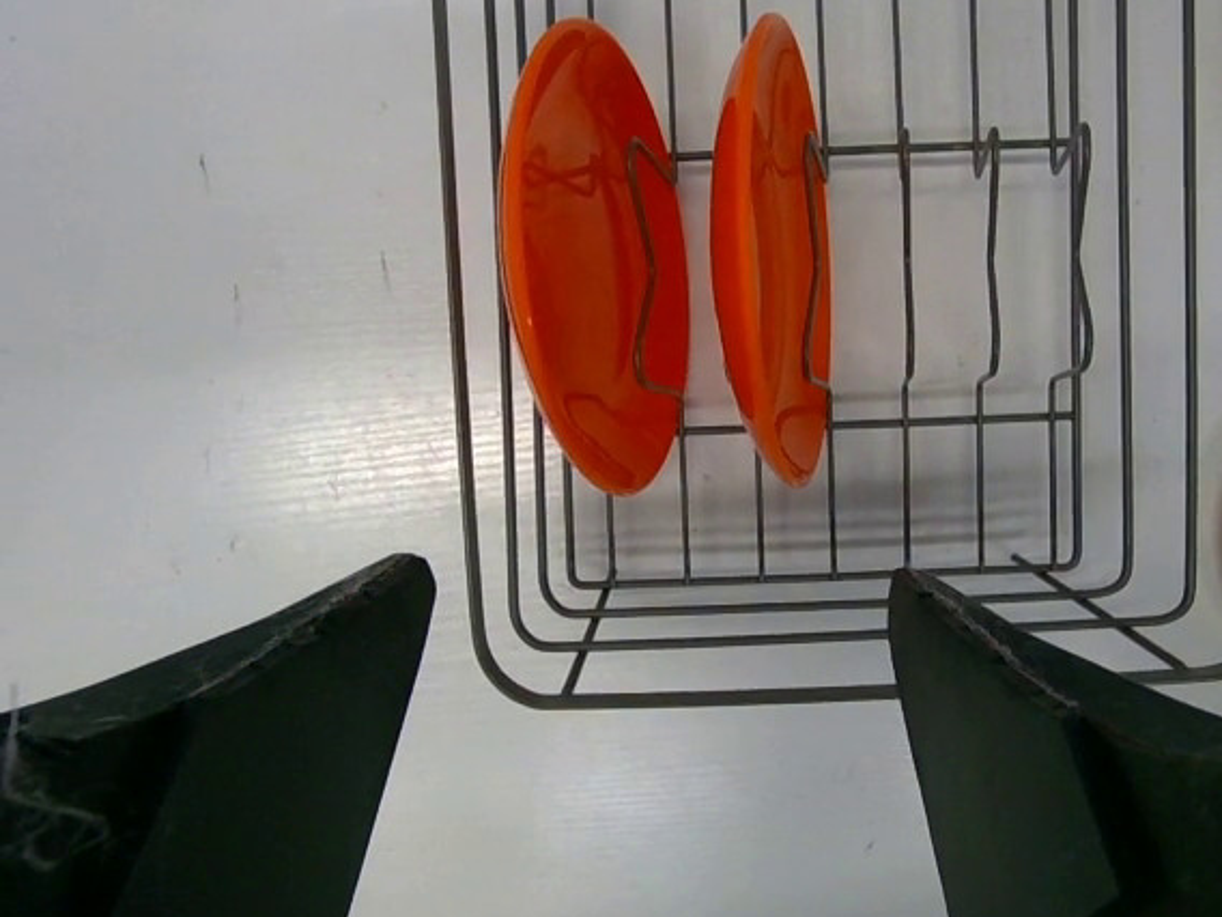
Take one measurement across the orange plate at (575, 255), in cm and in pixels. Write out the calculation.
Physical span ≈ 13.9 cm
Edges: (566, 20), (619, 493)
Span in pixels = √((619 - 566)² + (493 - 20)²) = 476 px
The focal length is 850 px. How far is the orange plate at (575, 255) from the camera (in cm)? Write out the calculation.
Depth = focal length · physical span / span in pixels = 850 · 13.9 / 476 = 24.8 cm
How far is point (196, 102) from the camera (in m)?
0.351
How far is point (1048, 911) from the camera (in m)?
0.083
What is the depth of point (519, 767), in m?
0.370
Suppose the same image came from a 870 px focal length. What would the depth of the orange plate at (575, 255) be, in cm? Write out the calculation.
Depth = focal length · physical span / span in pixels = 870 · 13.9 / 476 = 25.4 cm
